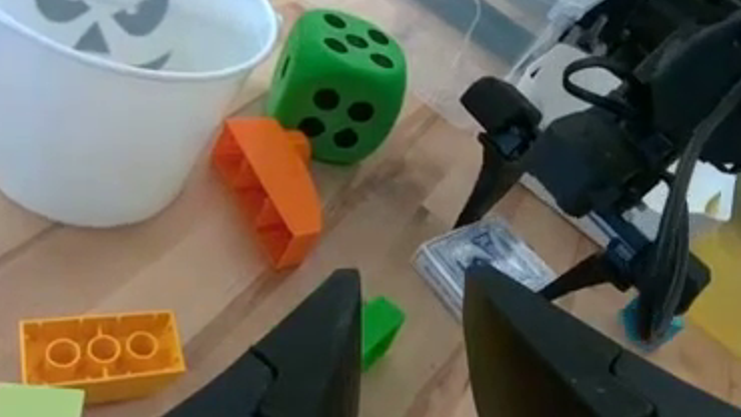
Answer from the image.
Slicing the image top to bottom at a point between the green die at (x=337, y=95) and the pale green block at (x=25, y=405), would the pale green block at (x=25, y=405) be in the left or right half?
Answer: left
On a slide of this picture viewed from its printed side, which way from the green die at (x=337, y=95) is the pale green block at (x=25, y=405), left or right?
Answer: left
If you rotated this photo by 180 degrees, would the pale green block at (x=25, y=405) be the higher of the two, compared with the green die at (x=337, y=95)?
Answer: yes
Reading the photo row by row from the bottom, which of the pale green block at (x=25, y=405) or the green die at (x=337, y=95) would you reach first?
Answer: the pale green block
